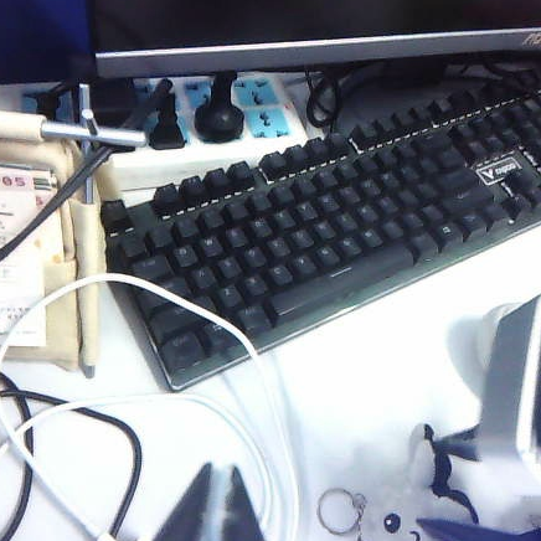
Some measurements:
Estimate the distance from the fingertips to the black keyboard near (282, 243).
298 mm
